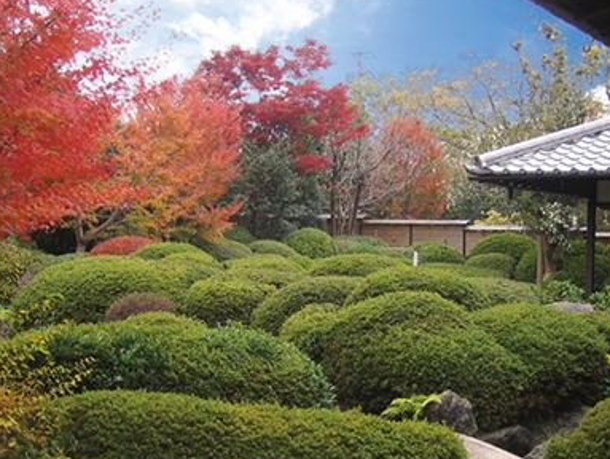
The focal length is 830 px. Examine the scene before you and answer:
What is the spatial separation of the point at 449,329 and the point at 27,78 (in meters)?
4.26

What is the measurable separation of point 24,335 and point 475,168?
6.93m

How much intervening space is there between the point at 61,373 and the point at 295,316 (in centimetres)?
294

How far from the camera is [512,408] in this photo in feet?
21.2

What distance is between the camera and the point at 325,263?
10.6m

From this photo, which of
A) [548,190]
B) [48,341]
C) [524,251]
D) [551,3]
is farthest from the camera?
[524,251]

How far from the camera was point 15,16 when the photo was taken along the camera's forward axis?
3.49m

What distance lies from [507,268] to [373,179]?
12.8m

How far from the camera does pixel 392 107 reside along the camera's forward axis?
128ft

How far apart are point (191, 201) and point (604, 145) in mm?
8837

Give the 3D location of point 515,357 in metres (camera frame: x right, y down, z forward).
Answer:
(1.70, 1.04, 6.72)

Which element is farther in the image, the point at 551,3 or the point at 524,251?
the point at 524,251

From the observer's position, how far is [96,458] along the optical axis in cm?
406

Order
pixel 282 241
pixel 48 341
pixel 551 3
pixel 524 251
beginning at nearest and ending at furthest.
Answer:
pixel 551 3 < pixel 48 341 < pixel 524 251 < pixel 282 241

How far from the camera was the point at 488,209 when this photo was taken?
31.7 meters

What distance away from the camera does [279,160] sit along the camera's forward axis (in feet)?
78.7

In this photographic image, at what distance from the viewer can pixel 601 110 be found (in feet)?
83.7

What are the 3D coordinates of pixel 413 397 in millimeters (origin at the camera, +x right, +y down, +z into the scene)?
(796, 1236, 6066)

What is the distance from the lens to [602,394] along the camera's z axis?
7303mm

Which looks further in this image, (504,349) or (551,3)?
(504,349)

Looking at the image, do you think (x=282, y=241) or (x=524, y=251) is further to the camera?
(x=282, y=241)

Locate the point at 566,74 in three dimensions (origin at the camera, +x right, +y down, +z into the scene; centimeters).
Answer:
(692, -410, 2243)

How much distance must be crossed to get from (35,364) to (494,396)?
11.2ft
